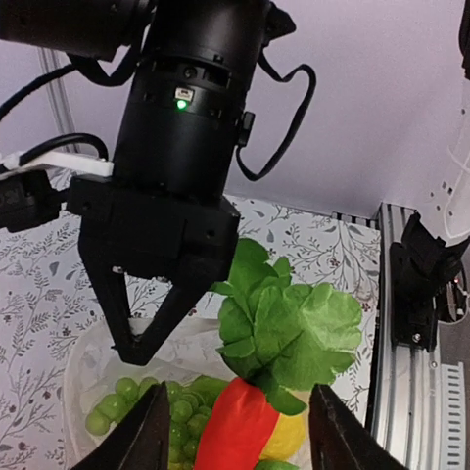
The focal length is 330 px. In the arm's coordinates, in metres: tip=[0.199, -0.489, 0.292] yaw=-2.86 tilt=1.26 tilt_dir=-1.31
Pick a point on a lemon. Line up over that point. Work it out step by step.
Lemon: at (284, 445)
Spot straight below the gripper: (231, 450)
Offset right in the picture ≈ 0.042 m
Offset up in the picture ≈ 0.014 m
Picture right, in the arm's axes = (cos(yaw), sin(yaw)) = (cos(-2.86), sin(-2.86)) = (-0.961, -0.278)
Picture up, in the arm's axes = (-sin(yaw), cos(yaw)) = (0.278, -0.961)
Move = offset right × picture right + offset up × picture up = 0.042 × (-0.961, -0.278) + 0.014 × (0.278, -0.961) = (-0.036, -0.025) m
New position = tip + move = (0.199, -0.489) + (-0.036, -0.025) = (0.163, -0.514) m
Length of the move = √((-0.036)² + (-0.025)²) = 0.044 m
Lined up before the move (within 0.02 m)? 0.044 ≥ 0.02, so no
